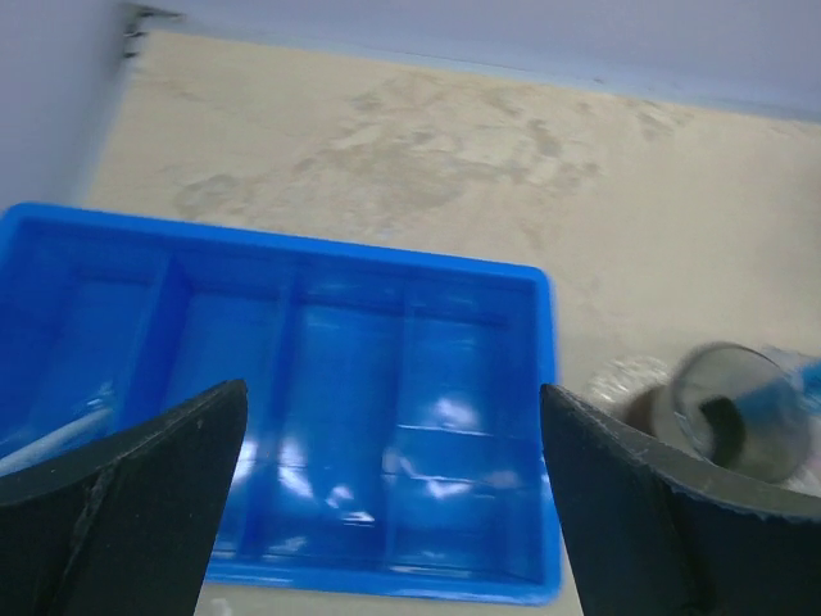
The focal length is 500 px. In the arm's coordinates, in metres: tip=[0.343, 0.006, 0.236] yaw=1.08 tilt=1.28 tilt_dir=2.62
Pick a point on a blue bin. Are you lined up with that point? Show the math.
Blue bin: at (391, 478)
Where the gripper would land if lowered straight down: (370, 481)
Error right in the picture ≈ 0.015 m
Error up in the picture ≈ 0.004 m
Picture right, in the arm's axes = (cos(yaw), sin(yaw)) = (cos(1.08), sin(1.08)) = (0.471, 0.882)
Picture up, in the arm's axes = (-sin(yaw), cos(yaw)) = (-0.882, 0.471)
Move = error right × picture right + error up × picture up = 0.015 × (0.471, 0.882) + 0.004 × (-0.882, 0.471) = (0.004, 0.015) m
Target = tip + move = (0.343, 0.006) + (0.004, 0.015) = (0.347, 0.021) m
Distance to move = √(0.004² + 0.015²) = 0.016 m
Lined up (within 0.02 m)? 0.016 < 0.02, so yes
